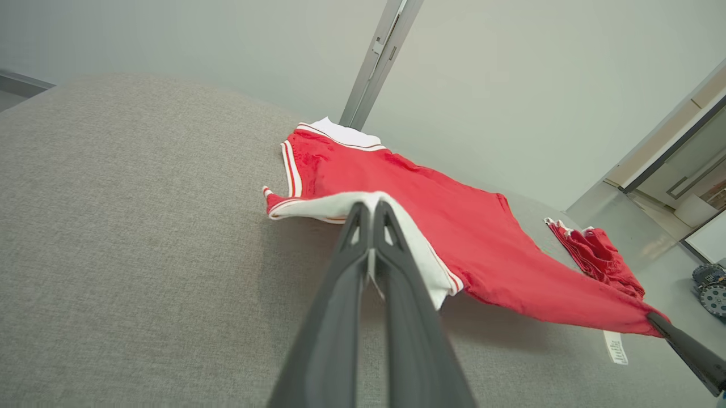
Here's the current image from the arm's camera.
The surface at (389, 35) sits 69.9 cm from the camera.
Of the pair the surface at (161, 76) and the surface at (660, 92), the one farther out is the surface at (660, 92).
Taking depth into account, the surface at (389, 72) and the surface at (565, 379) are 72.6 cm apart.
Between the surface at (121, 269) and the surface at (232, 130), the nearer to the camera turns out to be the surface at (121, 269).
